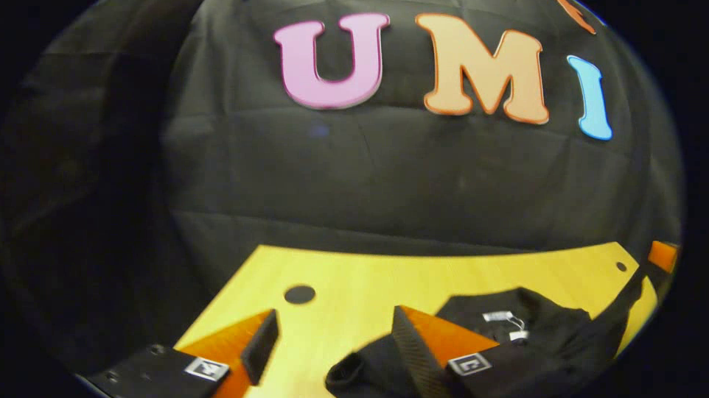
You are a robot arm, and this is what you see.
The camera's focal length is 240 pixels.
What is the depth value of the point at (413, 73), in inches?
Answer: 16.7
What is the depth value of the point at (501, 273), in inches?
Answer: 15.0
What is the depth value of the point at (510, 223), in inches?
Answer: 19.8
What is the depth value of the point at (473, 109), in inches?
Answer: 16.8
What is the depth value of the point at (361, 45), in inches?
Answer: 16.5
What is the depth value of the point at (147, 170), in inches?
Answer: 19.0
